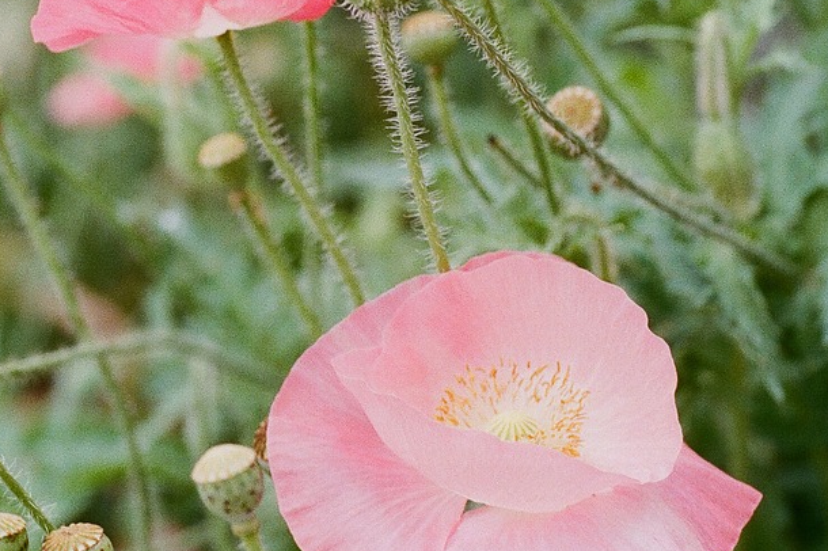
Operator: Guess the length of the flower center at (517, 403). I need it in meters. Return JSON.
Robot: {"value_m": 0.021}
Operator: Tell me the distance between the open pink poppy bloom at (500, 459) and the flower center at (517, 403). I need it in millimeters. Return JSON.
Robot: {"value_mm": 37}
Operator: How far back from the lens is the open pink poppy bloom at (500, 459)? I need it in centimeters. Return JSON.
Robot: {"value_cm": 31.8}
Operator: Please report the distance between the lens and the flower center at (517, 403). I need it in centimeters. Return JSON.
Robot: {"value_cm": 35.4}
